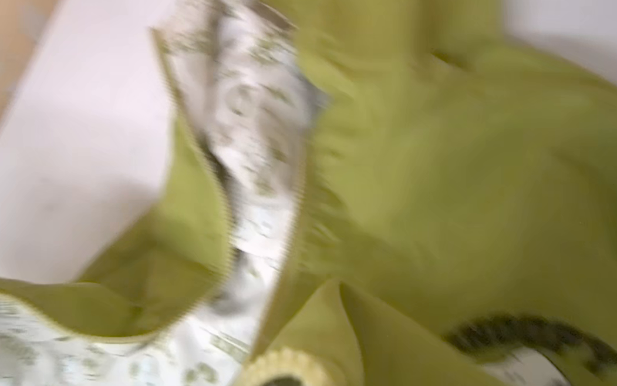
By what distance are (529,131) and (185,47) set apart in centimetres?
23.9

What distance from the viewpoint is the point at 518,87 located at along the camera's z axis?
24.5 cm

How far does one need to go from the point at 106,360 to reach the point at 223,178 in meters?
0.199

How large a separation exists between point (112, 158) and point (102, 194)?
4.1cm

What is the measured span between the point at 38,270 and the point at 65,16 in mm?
381

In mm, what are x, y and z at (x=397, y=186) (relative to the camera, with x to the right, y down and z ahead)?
(50, -3, 247)

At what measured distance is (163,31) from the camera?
318 millimetres

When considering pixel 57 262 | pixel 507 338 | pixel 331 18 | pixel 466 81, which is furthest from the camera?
pixel 57 262

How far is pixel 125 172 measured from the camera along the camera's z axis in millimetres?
405

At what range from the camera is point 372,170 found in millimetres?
259

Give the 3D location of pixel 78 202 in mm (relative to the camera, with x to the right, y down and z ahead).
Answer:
(-265, 10, 414)

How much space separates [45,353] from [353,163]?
331 mm

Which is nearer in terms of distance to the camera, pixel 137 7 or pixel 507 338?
pixel 507 338

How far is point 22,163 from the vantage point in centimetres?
47.5

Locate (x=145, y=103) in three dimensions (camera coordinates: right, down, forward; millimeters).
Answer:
(-188, -97, 431)

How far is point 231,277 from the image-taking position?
310 millimetres

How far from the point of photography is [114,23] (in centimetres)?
50.6

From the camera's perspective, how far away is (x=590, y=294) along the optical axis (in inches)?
7.84

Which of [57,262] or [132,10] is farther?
[132,10]

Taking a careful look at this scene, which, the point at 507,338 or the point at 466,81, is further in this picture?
the point at 466,81

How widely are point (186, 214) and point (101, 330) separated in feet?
0.344

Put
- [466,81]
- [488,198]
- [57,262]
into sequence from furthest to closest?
1. [57,262]
2. [466,81]
3. [488,198]

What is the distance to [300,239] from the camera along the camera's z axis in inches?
10.33
